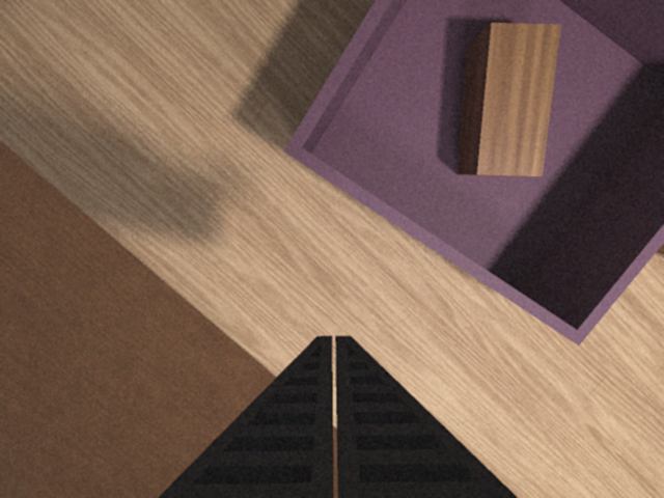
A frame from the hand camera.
Q1. Give me the range from the camera to pixel column 422, row 271. Use inches. Digits only.
A1. 9.3

Q2. Verify: the bin at pixel column 500, row 220 has smaller depth from the camera than the block at pixel column 507, row 100. Answer yes or no.
A2. no

Q3. How far is pixel column 263, row 132 from where the picture was taken, in inches? Digits only.
A3. 8.7

Q4. Which sits in front relative to the camera, pixel column 370, row 230 or pixel column 29, row 438?
A4. pixel column 370, row 230

Q5. the camera and pixel column 259, row 350 more than 6 in apart? Answer yes or no.
A5. yes

